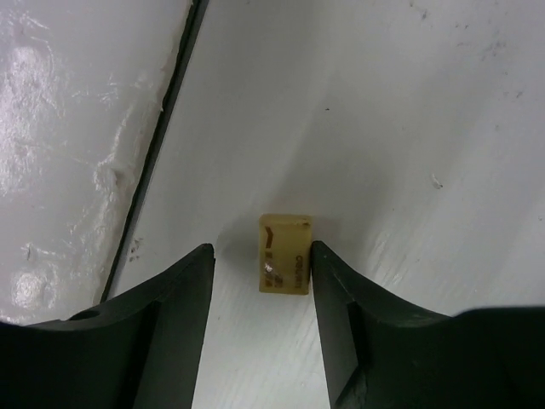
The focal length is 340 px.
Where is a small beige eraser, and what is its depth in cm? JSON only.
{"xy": [284, 233], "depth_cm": 14.1}
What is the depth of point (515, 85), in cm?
12.8
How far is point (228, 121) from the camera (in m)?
0.14
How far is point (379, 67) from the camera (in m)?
0.13
